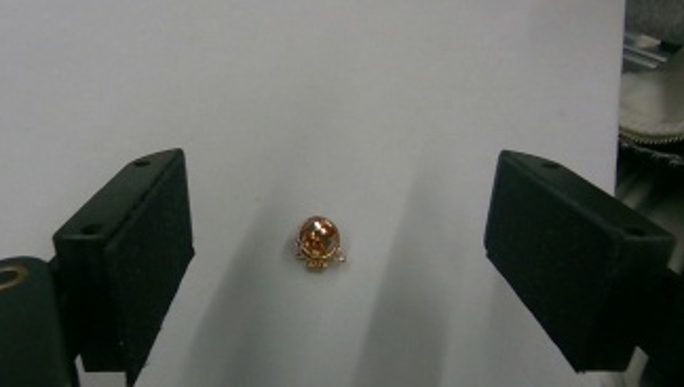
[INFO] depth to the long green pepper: no long green pepper in this image
